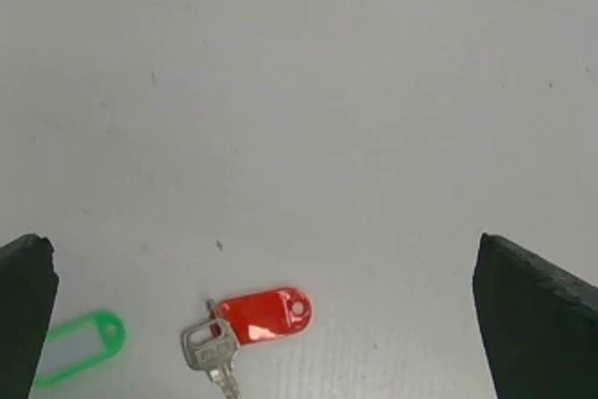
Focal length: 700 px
Cutting a strip off one side of this photo to lose the red-tagged key @ (278, 312) but keep the green-tagged key @ (92, 339), which side should I cut, right or left?
right
Tapping the red-tagged key @ (278, 312) on its right side as the camera sees it: will that move the red-tagged key @ (278, 312) away from the green-tagged key @ (92, 339)?
no
